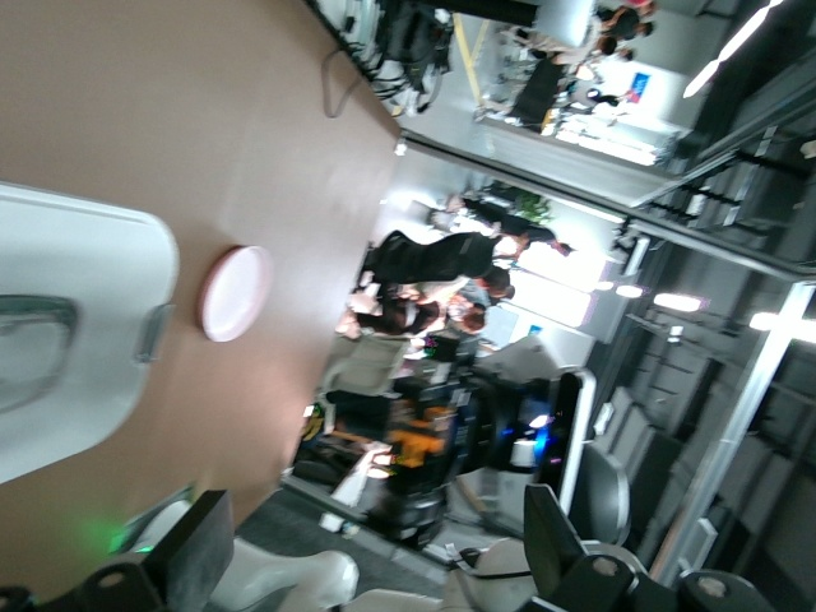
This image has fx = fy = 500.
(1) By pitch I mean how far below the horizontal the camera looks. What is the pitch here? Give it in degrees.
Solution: 10 deg
